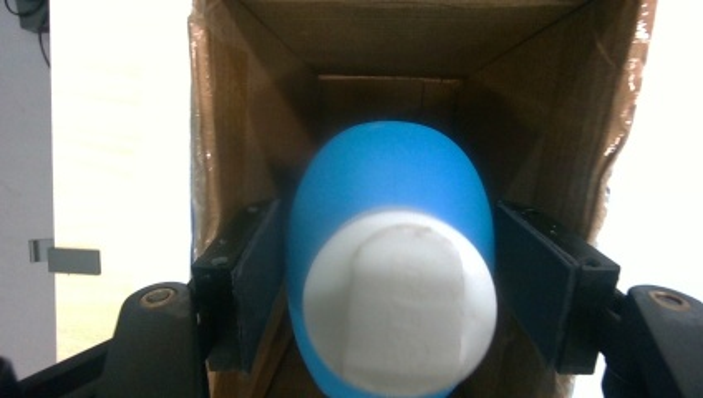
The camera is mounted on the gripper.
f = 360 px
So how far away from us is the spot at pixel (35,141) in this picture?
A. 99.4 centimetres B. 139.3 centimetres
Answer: A
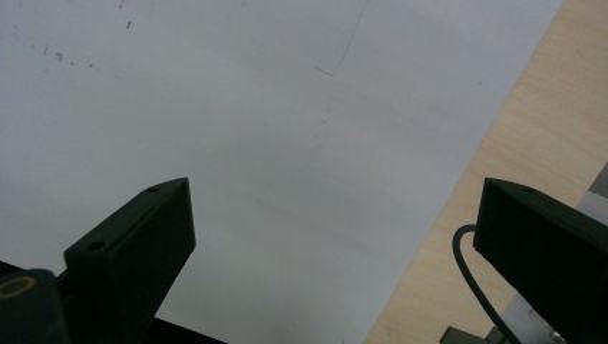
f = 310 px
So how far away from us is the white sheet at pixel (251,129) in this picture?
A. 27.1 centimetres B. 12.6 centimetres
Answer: A
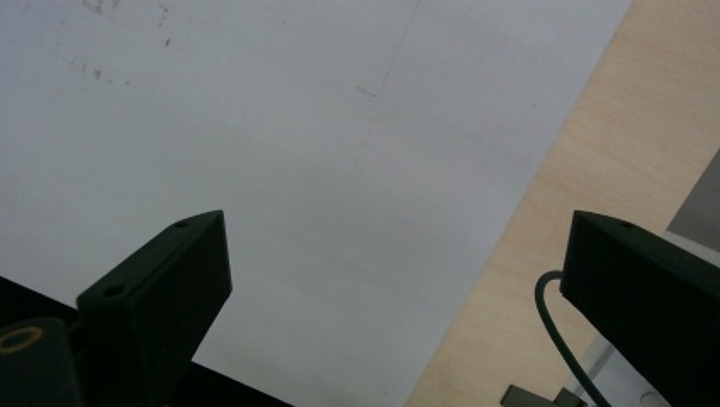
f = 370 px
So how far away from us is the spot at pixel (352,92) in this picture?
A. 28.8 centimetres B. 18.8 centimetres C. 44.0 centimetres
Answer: A
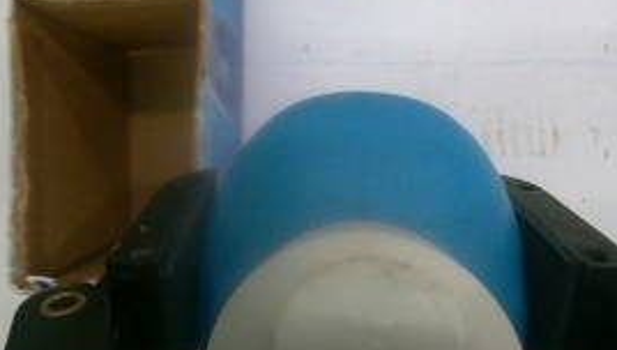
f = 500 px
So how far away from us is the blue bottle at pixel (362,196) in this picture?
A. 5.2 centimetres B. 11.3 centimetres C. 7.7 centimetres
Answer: C
